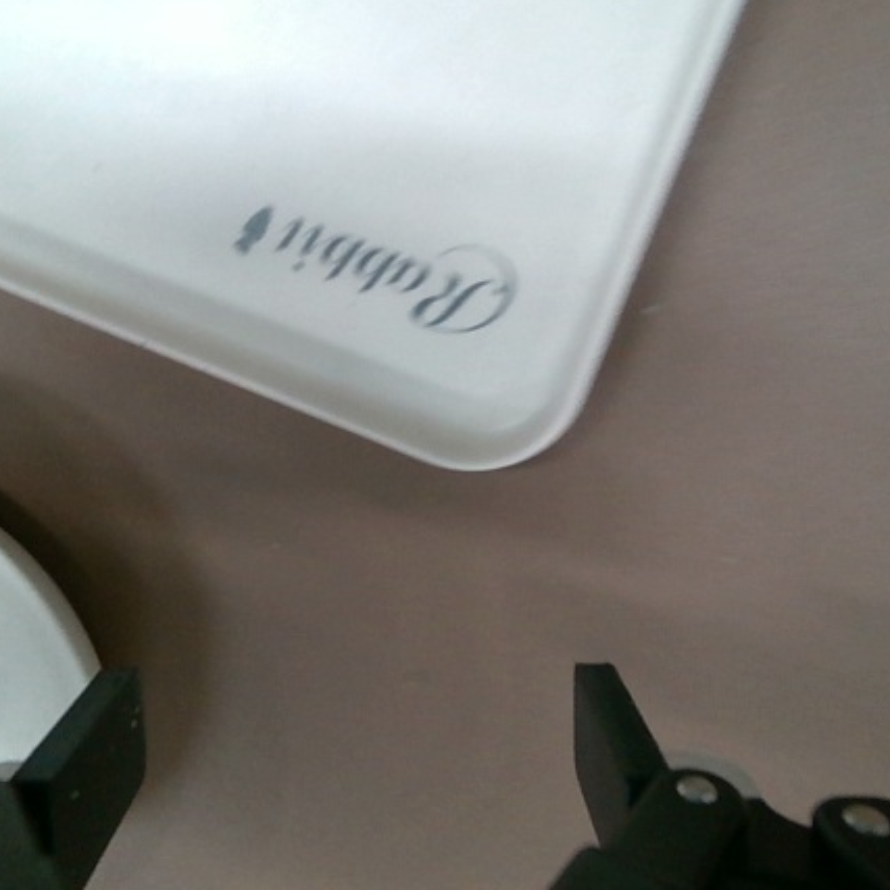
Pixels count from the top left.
jaw alignment to the tray at (157, 140) (millimeters) = 69 left and 129 up
